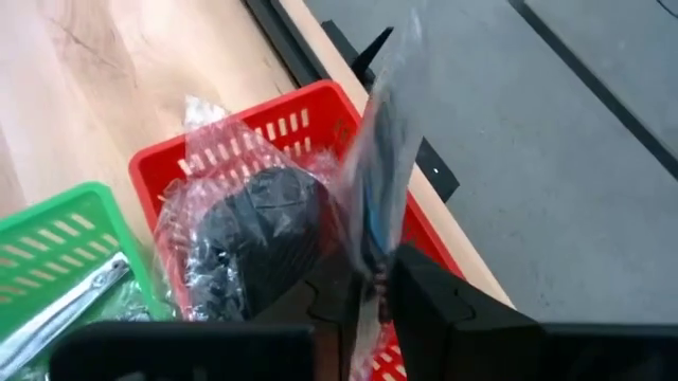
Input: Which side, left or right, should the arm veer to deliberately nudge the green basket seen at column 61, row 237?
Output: Left.
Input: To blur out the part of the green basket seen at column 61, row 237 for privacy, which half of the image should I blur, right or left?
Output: Left.
